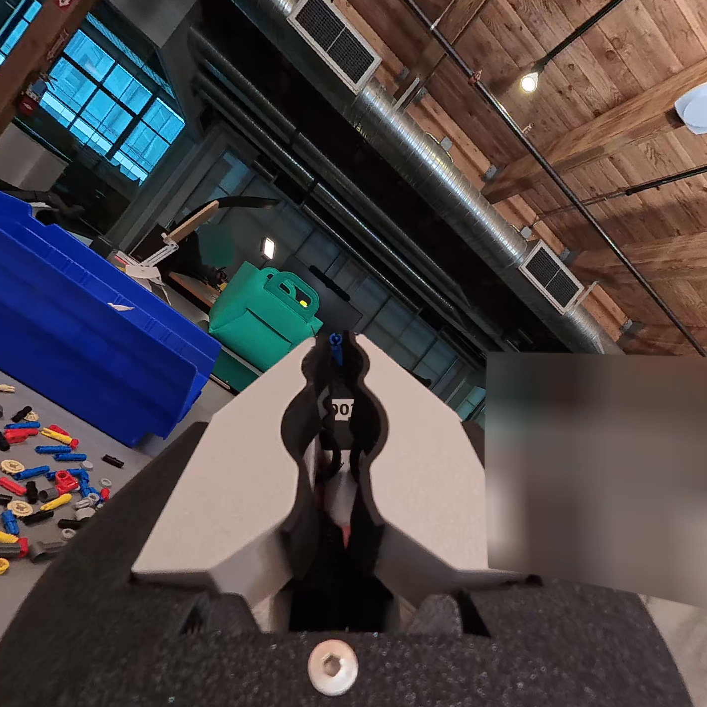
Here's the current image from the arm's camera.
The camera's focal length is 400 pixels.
- What's the depth to the small blue pin near (336, 349)?
A) 6.9 centimetres B) 3.5 centimetres C) 13.4 centimetres
- C) 13.4 centimetres
- What's the depth of the blue bin near (30, 322) in this frame?
A) 8.8 centimetres B) 32.8 centimetres C) 21.2 centimetres D) 13.7 centimetres
- B) 32.8 centimetres
- depth from camera for the green bag near (264, 317)
A) 79.3 centimetres B) 47.9 centimetres C) 131.3 centimetres D) 217.5 centimetres
- C) 131.3 centimetres
